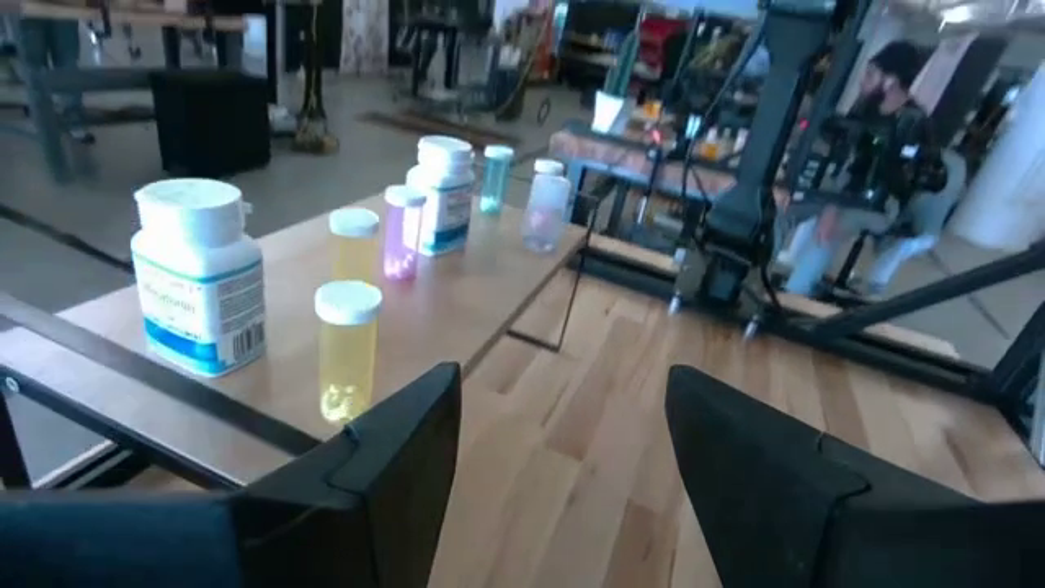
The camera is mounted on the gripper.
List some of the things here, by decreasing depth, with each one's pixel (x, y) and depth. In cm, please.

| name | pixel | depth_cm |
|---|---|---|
| black box | [209, 123] | 284.1 |
| clear vial | [498, 159] | 49.3 |
| clear vial | [542, 227] | 44.5 |
| white pill bottle | [443, 173] | 37.9 |
| purple vial | [404, 204] | 33.6 |
| yellow vial | [355, 231] | 28.1 |
| white pill bottle | [200, 278] | 21.9 |
| yellow vial | [348, 311] | 20.5 |

